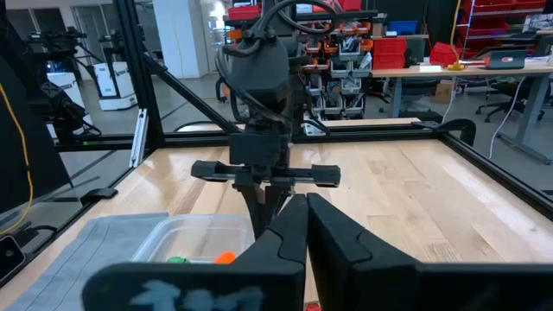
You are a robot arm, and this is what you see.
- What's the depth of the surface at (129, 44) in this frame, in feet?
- Around 2.1 ft.
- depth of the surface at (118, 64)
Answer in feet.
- Around 11.7 ft.
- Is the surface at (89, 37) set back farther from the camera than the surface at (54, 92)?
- Yes.
